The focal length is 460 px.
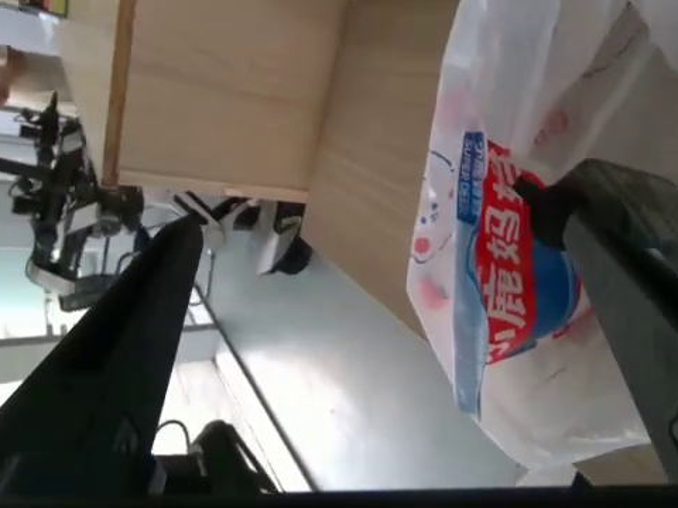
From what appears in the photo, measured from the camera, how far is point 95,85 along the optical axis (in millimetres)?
582

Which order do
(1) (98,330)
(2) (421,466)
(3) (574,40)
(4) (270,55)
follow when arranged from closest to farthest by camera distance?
(1) (98,330), (3) (574,40), (4) (270,55), (2) (421,466)

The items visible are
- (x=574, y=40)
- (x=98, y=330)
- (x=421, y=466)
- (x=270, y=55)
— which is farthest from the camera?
(x=421, y=466)

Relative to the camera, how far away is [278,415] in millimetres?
2294

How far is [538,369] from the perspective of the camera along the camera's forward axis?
335 mm

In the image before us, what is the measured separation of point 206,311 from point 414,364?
6.379 feet

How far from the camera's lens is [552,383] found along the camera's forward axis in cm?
31.7

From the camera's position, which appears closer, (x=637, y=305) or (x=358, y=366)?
(x=637, y=305)

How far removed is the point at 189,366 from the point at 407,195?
277.1 centimetres

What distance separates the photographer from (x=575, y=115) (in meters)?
0.336

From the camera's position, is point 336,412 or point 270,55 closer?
point 270,55

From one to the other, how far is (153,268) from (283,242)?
1.814 meters

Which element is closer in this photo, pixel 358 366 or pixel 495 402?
pixel 495 402

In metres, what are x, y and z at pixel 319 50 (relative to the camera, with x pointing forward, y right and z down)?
(0.590, -0.024, -0.262)

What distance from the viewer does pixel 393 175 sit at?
1.667 feet

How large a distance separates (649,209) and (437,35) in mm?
310

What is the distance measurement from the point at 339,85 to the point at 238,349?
2335mm

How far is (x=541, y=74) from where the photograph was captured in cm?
26.6

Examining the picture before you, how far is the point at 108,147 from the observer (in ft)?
1.747

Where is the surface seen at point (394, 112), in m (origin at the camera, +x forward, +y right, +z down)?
(0.510, 0.062, -0.157)

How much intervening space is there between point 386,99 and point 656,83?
28.2cm

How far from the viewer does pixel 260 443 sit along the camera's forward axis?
94.19 inches

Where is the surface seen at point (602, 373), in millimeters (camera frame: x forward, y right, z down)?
(291, 168, 76)
